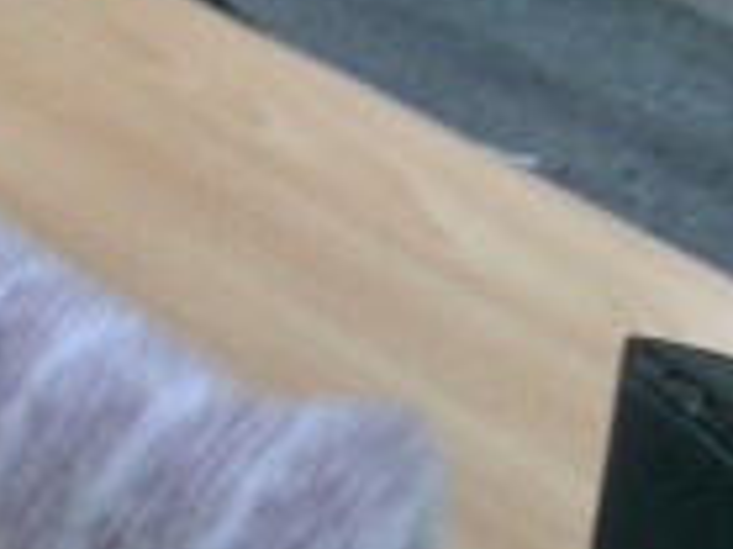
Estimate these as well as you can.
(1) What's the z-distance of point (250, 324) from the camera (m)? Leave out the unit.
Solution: 0.378
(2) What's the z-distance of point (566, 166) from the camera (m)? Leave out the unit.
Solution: 1.380
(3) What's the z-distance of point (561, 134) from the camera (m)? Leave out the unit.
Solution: 1.414
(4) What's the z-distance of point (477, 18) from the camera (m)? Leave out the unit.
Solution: 1.540
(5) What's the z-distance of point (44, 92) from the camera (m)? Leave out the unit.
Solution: 0.443
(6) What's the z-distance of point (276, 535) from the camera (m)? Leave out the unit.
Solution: 0.120
